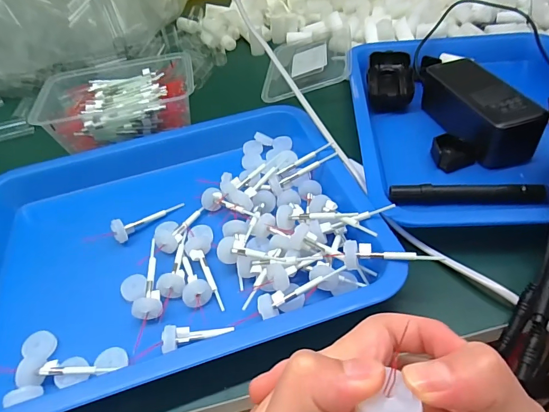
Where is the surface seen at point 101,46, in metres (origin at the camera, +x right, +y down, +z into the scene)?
(-0.264, -0.244, 0.605)

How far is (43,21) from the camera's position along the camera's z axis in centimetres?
53.9

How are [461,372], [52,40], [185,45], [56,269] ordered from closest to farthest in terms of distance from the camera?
1. [461,372]
2. [56,269]
3. [52,40]
4. [185,45]

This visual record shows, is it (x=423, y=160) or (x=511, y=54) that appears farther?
(x=511, y=54)

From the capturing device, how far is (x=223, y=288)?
30.0 centimetres

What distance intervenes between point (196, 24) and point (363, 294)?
582mm

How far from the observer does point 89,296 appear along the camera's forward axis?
0.392m

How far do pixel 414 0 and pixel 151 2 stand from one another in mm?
414

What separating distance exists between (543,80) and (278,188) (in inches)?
15.16

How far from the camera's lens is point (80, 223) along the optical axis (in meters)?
0.439

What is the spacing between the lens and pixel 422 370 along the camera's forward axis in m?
0.127

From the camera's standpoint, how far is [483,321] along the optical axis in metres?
0.269

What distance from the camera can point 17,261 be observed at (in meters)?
0.358

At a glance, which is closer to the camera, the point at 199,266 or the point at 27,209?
the point at 199,266

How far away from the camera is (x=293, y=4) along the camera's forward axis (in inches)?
25.77

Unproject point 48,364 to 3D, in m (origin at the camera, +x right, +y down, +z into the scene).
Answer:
(-0.150, 0.105, 0.265)

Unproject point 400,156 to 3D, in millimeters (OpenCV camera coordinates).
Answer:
(129, -51, 396)

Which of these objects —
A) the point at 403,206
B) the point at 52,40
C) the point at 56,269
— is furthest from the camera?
the point at 52,40

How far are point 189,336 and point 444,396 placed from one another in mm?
185

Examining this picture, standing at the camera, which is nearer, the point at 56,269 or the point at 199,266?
the point at 199,266

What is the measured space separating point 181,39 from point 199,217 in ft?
1.331

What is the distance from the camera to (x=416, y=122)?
1.442ft

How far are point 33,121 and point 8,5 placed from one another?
0.743 feet
